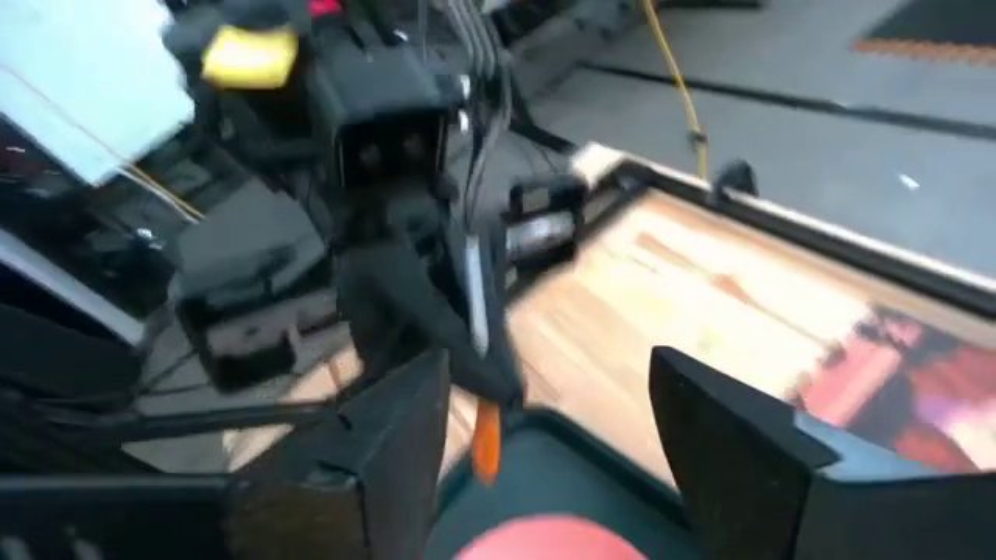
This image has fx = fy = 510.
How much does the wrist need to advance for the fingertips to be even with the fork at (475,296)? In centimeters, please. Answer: 8.1 cm
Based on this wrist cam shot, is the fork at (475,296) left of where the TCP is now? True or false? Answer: true
